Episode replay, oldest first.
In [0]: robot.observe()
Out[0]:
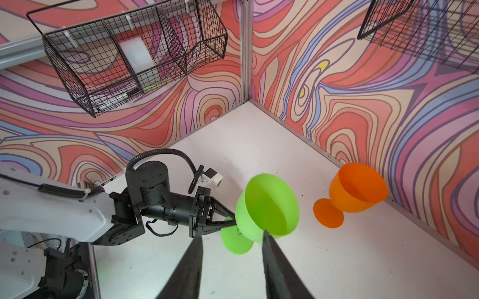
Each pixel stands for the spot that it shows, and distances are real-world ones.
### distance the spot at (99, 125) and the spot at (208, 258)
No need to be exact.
495 millimeters

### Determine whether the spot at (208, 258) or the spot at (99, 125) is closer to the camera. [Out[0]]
the spot at (208, 258)

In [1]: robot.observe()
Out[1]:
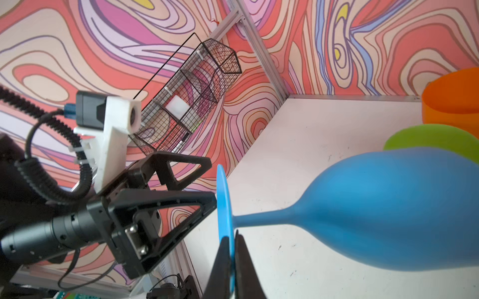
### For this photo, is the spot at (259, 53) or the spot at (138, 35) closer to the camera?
the spot at (138, 35)

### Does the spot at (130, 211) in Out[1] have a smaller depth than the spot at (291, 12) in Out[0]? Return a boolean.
true

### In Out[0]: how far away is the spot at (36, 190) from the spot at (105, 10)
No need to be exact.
388 millimeters

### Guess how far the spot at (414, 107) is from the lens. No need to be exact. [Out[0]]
364 millimeters

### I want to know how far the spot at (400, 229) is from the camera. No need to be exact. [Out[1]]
96 millimeters

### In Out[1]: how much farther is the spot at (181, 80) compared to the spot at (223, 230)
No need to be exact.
450 millimeters

